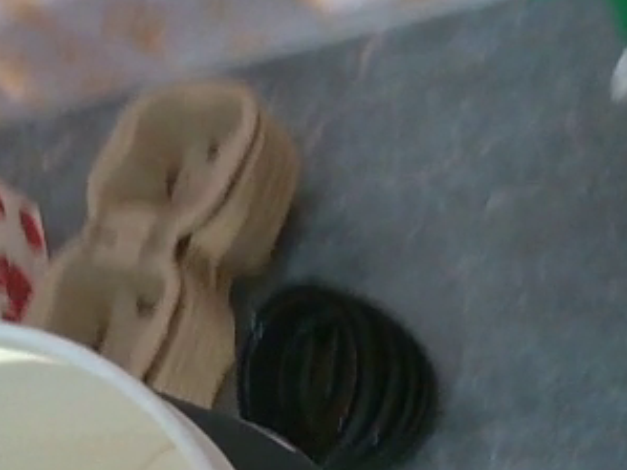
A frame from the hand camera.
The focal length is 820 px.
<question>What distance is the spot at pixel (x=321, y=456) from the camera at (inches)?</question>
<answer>15.6 in</answer>
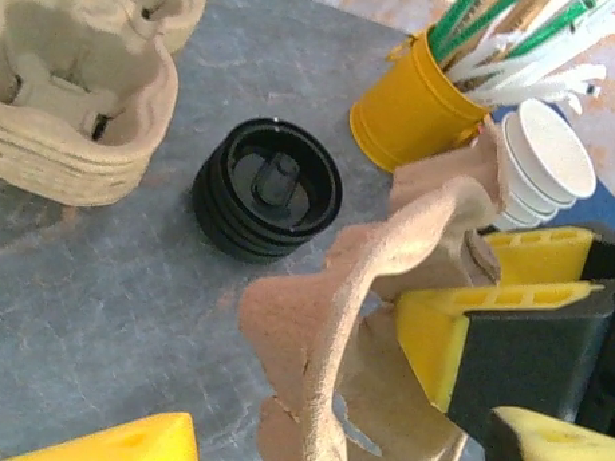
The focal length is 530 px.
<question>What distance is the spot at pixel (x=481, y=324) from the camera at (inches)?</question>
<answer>5.7 in</answer>
